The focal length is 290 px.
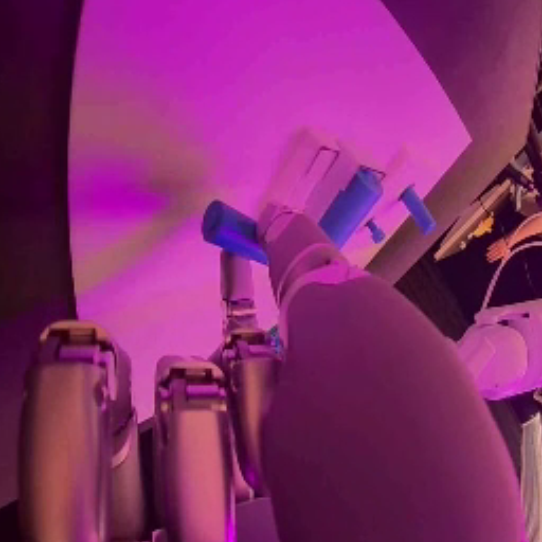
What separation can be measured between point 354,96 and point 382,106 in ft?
0.10

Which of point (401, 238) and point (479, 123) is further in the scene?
point (401, 238)

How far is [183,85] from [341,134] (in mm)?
102

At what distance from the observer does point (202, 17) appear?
8.2 cm

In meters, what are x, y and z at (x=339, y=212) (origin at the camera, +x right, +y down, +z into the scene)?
(0.045, -0.032, 0.185)

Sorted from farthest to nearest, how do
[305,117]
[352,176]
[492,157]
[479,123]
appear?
[492,157]
[479,123]
[352,176]
[305,117]

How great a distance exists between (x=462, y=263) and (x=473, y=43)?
2608 millimetres

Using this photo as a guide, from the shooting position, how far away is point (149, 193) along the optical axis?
0.12 m

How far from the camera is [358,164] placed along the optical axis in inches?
6.43

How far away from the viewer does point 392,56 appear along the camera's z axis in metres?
0.14

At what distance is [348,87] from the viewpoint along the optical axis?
0.14 meters

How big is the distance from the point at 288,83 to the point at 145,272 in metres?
0.11

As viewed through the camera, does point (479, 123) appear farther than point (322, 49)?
Yes

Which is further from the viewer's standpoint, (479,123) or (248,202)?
(479,123)

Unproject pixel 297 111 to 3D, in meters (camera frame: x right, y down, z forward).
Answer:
(0.012, -0.064, 0.135)

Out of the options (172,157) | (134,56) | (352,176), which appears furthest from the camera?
(352,176)

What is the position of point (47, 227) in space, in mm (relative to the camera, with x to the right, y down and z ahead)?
(-91, -17, 98)

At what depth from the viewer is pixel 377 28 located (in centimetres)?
11.9

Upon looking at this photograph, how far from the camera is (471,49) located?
16.6 centimetres

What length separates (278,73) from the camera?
11.4cm

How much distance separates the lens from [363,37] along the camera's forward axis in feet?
0.39

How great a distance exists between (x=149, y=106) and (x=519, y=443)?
351.3cm

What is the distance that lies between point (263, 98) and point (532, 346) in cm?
42.6
